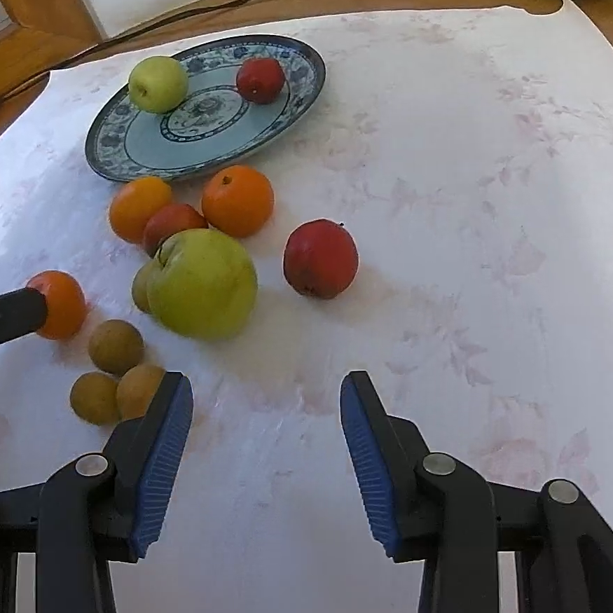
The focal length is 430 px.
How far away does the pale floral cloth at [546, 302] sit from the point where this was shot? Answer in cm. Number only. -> 15.5
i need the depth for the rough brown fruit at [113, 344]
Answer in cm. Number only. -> 17.7
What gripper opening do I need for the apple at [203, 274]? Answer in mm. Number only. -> 42
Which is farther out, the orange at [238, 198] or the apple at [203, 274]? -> orange
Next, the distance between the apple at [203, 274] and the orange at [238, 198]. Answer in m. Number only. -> 0.056
